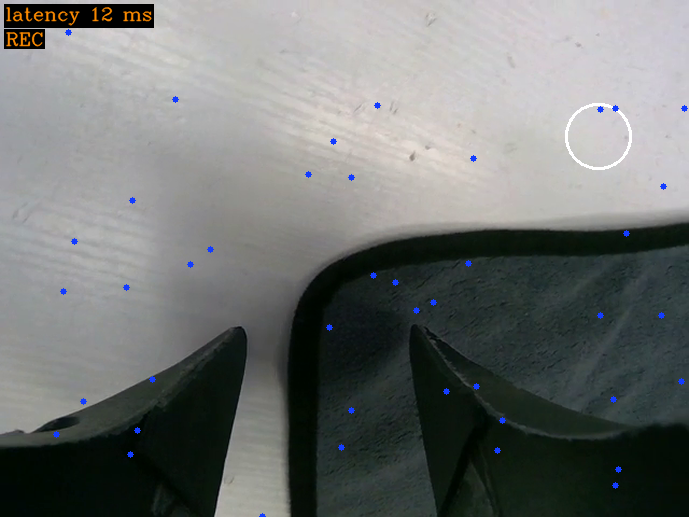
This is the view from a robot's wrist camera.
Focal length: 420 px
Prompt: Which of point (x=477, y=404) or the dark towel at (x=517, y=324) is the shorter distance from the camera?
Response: point (x=477, y=404)

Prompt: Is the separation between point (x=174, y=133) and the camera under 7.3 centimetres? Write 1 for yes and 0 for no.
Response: 0

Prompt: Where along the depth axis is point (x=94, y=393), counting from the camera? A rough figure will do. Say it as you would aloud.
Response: fourteen centimetres

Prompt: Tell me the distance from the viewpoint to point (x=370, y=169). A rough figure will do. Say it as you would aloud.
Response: fifteen centimetres

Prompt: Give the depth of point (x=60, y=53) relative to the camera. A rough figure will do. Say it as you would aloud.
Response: eleven centimetres

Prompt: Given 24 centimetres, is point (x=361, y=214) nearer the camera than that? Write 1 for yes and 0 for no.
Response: 1

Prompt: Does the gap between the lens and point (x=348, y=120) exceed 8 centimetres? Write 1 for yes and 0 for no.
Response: 1

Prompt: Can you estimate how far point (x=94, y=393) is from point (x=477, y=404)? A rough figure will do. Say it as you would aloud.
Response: thirteen centimetres

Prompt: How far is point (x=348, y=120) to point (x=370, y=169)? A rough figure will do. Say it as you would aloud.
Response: two centimetres

